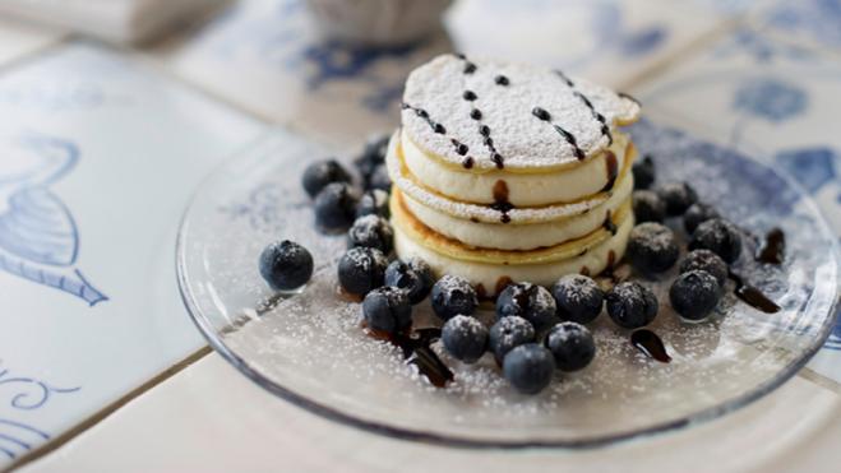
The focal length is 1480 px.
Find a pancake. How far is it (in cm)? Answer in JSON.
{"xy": [490, 211], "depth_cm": 41.4}
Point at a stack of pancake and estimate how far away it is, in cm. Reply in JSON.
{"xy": [509, 172], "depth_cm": 41.1}
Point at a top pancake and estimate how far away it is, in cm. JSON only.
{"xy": [509, 114], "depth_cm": 42.7}
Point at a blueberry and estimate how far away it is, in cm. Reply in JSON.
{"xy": [527, 304], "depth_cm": 41.0}
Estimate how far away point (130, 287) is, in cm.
43.9
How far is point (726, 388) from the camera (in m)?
0.391
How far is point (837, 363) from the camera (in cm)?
41.2
